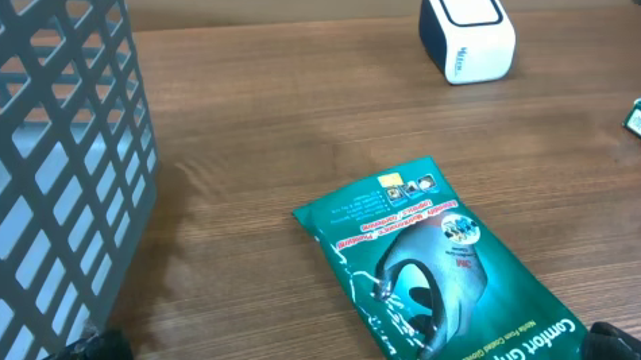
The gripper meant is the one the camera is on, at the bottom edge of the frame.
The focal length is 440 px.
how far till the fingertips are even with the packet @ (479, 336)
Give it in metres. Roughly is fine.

Estimated 0.15 m.

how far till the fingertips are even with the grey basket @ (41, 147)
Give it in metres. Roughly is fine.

Estimated 0.11 m.

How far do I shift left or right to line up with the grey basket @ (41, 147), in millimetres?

Around 141 mm to the left.

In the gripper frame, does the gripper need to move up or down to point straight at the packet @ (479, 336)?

In the end effector's frame, pointing straight at the packet @ (479, 336) requires the gripper to move down.

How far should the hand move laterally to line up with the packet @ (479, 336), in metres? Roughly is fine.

0.08 m to the right to line up with the packet @ (479, 336).

